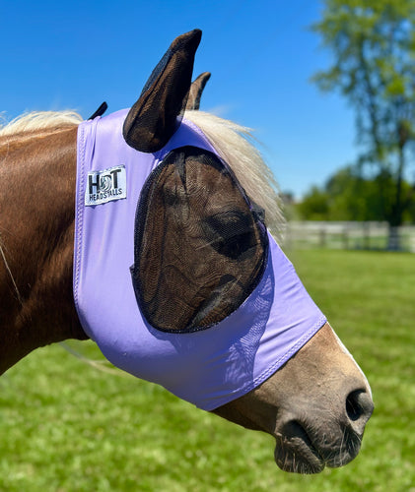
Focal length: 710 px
* **the lavender fly mask near 180,256 → the point at 45,281 length:** 216 millimetres
* **the lavender fly mask observed depth:** 1026 millimetres
* **line length the point at 161,224 to the point at 277,340:** 241 millimetres
* **distance from camera to the point at 161,224:** 1026 millimetres
